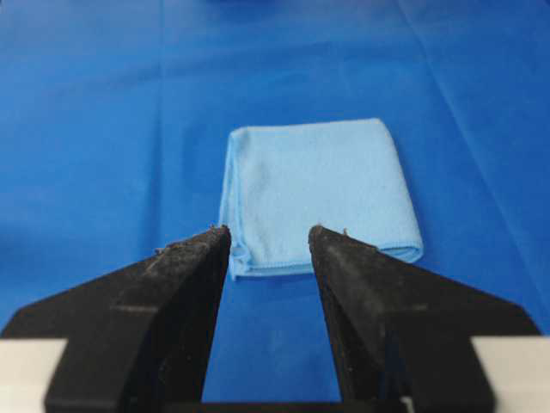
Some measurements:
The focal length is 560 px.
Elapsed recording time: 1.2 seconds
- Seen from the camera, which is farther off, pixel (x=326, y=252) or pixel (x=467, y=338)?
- pixel (x=326, y=252)
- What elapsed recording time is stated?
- The stated elapsed recording time is 1.2 seconds.
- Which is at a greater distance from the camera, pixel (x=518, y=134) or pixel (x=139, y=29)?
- pixel (x=139, y=29)
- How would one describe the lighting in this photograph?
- Adequately bright and fairly even
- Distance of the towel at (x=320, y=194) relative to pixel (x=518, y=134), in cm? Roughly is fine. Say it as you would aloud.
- twenty centimetres
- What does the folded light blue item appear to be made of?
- It appears to be made of soft fabric.
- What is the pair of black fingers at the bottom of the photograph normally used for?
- It is normally used for grasping and holding objects.
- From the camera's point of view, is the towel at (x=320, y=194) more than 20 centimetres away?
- yes
